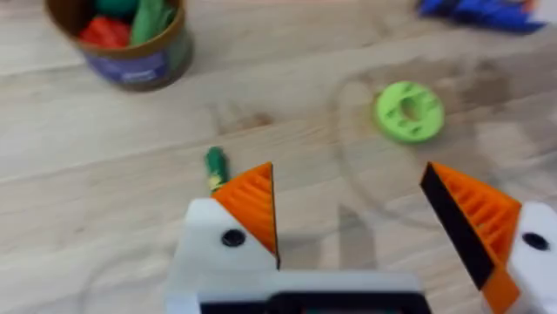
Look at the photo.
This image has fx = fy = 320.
What depth does the camera see the flat round green disc at? 44.4 cm
Estimate the distance that separates the flat round green disc located at (x=409, y=111) and the bucket located at (x=130, y=67). 36.0 cm
gripper aperture needed for the flat round green disc? 9.6 cm
